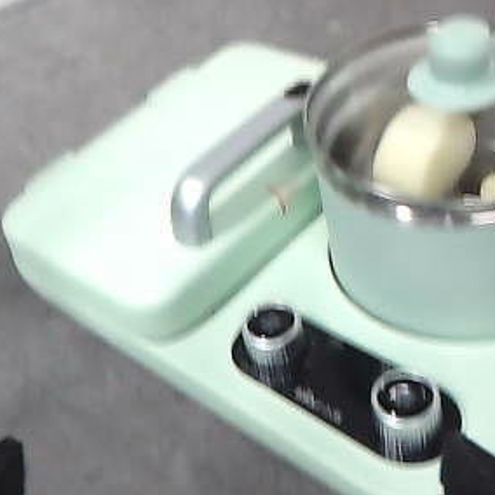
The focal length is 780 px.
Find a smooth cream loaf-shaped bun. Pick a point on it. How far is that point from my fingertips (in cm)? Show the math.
Where the fingertips would meet: at (234, 461), depth ≈ 12.3 cm
Smooth cream loaf-shaped bun: at (426, 149), depth ≈ 42.7 cm
Forward = object depth − fingertip depth = 42.7 − 12.3 = 30.4 cm
Right of the fingertips ≈ 10.6 cm
Down from the fingertips ≈ -9.7 cm
Distance = √(forward² + right² + down²) = √(30.4² + 10.6² + (-9.7)²) = 33.6 cm
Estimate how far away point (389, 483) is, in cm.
36.7
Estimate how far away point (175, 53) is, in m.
0.813
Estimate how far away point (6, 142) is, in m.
0.751
